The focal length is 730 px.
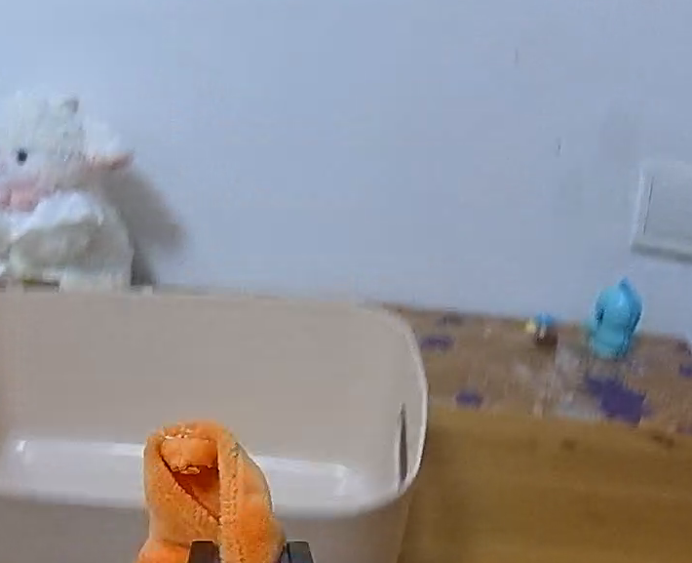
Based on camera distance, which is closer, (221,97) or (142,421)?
(142,421)

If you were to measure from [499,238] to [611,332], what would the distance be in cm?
14.5

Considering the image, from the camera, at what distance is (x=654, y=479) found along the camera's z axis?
479 mm

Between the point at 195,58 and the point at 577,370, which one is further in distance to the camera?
the point at 195,58

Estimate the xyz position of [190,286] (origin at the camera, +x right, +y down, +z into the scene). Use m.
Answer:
(-0.166, 0.004, 0.768)

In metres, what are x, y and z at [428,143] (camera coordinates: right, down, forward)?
(0.080, -0.133, 0.694)

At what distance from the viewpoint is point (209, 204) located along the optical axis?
735 mm

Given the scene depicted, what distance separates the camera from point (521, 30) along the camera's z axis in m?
0.65

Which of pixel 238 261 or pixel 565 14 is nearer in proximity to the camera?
pixel 565 14

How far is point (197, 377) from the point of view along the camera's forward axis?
0.45 metres

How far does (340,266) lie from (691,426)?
37.6 cm

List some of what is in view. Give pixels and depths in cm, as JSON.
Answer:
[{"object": "white plush lamb", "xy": [52, 197], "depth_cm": 62.8}]

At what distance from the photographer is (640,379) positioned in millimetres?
624

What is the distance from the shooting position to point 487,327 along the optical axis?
0.71 metres

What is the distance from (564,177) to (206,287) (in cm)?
38.7

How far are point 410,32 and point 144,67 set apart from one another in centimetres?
26.2

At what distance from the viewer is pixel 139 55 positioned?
687mm

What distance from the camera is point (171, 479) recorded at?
5.33 inches
